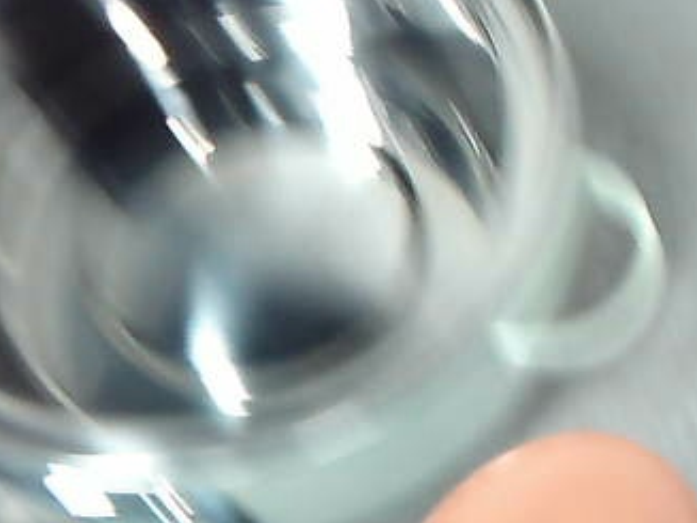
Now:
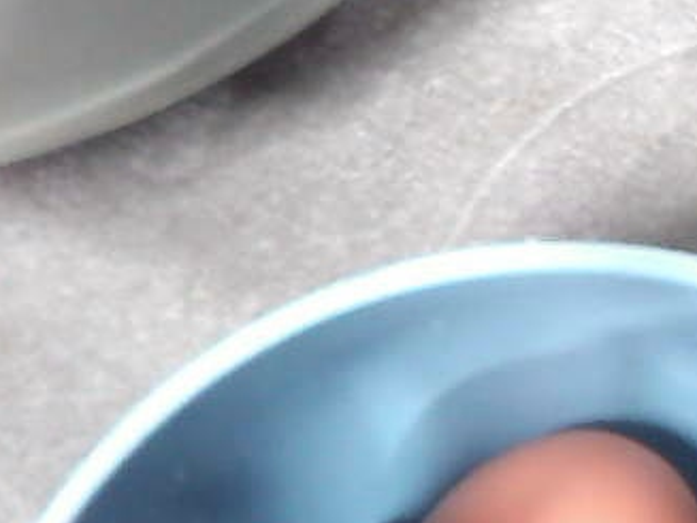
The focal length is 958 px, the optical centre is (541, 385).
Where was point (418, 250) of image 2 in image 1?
out of view
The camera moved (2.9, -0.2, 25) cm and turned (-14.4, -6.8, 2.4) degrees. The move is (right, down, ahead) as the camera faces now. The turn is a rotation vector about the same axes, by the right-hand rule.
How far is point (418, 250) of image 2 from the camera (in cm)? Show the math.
Match in image 1: out of view, so can't triangulate
Depth ~ 15.0 cm
